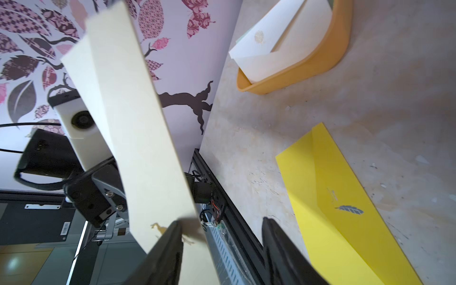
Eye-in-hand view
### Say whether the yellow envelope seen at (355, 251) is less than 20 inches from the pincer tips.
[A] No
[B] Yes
B

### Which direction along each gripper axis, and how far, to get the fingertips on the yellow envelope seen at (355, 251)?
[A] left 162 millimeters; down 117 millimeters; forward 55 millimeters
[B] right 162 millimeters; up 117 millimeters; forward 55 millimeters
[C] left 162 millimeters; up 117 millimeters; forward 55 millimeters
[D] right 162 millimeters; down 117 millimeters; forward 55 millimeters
D

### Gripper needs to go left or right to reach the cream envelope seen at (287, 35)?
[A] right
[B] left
A

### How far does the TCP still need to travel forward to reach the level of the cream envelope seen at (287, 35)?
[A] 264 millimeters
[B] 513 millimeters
A

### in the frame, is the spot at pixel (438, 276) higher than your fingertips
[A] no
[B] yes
A

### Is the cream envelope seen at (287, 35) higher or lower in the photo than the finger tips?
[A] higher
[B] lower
A

